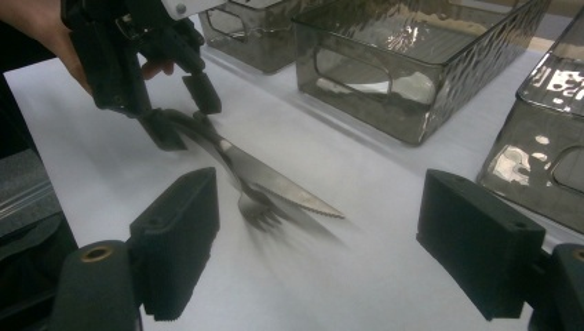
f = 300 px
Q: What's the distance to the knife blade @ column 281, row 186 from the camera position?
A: 23.8 cm
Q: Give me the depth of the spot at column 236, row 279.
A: 18.7 cm
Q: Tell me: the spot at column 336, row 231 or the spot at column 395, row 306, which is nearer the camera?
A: the spot at column 395, row 306
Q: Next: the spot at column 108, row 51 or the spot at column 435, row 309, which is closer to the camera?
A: the spot at column 435, row 309
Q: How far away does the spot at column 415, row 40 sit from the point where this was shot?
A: 39.9 cm
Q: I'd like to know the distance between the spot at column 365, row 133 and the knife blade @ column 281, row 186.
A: 9.8 cm
